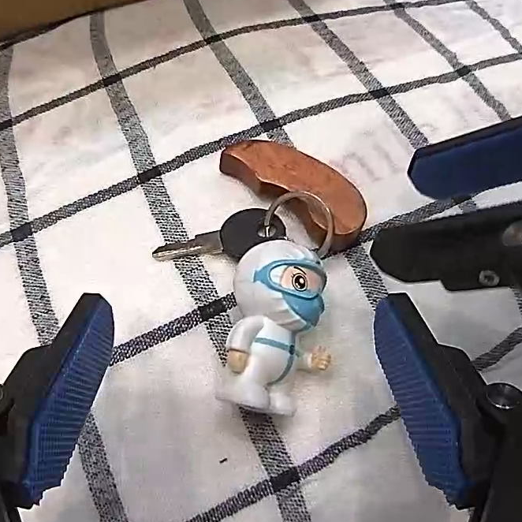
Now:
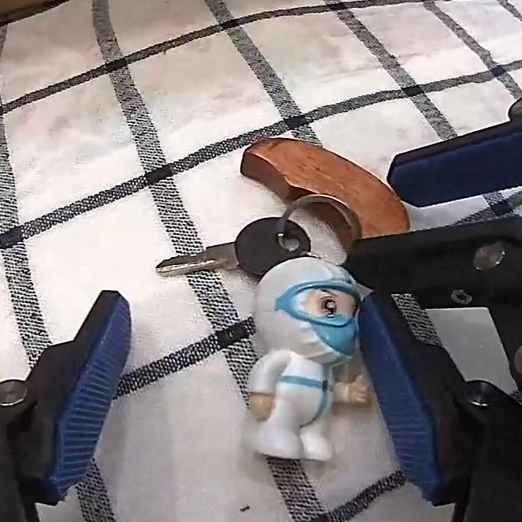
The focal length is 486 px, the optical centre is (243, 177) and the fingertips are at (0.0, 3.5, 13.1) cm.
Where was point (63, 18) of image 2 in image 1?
[64, 38]
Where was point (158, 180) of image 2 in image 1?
[149, 180]
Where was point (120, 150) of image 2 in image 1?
[115, 154]
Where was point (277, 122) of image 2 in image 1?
[253, 126]
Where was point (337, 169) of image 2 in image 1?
[303, 166]
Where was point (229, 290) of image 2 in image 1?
[211, 271]
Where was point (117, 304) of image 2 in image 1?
[98, 306]
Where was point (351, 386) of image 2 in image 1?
[314, 354]
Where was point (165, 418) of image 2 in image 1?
[154, 381]
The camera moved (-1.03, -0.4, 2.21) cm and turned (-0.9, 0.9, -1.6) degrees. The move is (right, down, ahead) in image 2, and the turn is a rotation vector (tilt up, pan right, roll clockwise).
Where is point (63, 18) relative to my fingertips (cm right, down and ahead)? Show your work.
Same point in image 1: (64, 38)
Lens distortion: too large to triangulate
Depth by eye ≈ 20.2 cm
Right of the camera ≈ -8.2 cm
Down from the camera ≈ -7.2 cm
From the fingertips = (right, down, depth) − fingertips = (-8.2, -7.2, 20.2) − (0.0, 3.5, 13.1) = (-8.2, -10.7, 7.1) cm
Would closing now pinch that exact spot? no
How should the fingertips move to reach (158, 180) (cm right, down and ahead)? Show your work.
Same point in image 1: (149, 180)
Lens distortion: small
With the camera's turn undone = (149, 180) rotated by (0.9, -0.9, 1.6) degrees = (141, 170)
Parallax in x = 141 − 158 = -17 px
Pixels from centre = 141 − 243 = -102 px
Depth = (focal length × move right − pixels from centre × move ahead) ÷ parallax = (486 × (-1.03) − (-102) × 2.21) ÷ (-17) = (-500.58 − (-225.42)) ÷ (-17) = -275.16 ÷ (-17) = 16.2 cm
Right of the camera = (x − centre x) × depth ÷ focal length = (158 − 243) × 16.2 ÷ 486 = -2.8 cm
Down from the camera = (y − centre y) × depth ÷ focal length = (180 − 177) × 16.2 ÷ 486 = 0.1 cm
From the fingertips = (right, down, depth) − fingertips = (-2.8, 0.1, 16.2) − (0.0, 3.5, 13.1) = (-2.8, -3.4, 3.1) cm
Would closing now pinch that exact spot? no
